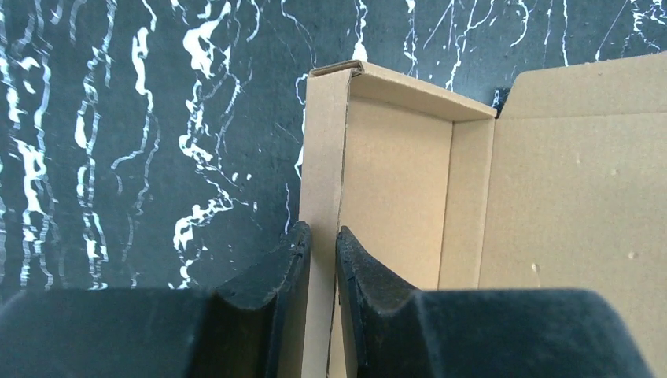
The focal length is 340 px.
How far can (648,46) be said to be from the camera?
216 mm

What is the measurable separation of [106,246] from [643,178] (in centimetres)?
37.6

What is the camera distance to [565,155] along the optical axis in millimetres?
190

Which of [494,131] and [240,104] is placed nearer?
[494,131]

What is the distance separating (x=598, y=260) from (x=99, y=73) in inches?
14.82

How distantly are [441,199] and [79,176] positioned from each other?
0.301 meters

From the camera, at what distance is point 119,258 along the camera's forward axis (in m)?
0.293

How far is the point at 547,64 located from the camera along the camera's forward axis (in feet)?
0.742

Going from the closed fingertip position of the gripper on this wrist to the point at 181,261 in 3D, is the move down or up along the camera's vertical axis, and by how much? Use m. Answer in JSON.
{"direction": "down", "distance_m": 0.040}

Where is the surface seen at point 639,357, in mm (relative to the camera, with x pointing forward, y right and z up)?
(30, 28, -15)

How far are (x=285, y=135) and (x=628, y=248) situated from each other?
0.218 metres

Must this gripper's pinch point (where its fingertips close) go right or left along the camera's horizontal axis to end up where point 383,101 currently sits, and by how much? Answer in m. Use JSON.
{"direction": "right", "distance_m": 0.032}

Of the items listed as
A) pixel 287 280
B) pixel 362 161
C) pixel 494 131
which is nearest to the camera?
pixel 287 280

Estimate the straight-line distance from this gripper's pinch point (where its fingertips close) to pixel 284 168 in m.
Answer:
0.122

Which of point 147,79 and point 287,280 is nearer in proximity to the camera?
point 287,280

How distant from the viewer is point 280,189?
26.4 cm

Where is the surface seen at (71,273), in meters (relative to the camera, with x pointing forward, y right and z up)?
(0.302, -0.231, -0.073)

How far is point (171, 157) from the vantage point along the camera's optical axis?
0.277 meters

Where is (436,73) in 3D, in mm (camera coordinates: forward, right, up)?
(239, 77, 84)

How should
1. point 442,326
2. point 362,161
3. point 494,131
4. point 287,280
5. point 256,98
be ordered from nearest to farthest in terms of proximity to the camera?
1. point 442,326
2. point 287,280
3. point 362,161
4. point 494,131
5. point 256,98

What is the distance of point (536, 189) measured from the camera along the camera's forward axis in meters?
0.199

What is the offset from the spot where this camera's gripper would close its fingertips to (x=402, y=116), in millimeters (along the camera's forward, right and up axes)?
(41, 44, 60)

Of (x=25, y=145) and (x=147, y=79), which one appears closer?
(x=147, y=79)

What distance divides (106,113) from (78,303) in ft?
1.014

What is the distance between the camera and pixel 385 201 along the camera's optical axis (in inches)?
7.64

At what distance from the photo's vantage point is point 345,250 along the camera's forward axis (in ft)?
0.372

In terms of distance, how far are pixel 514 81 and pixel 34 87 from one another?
1.281 ft
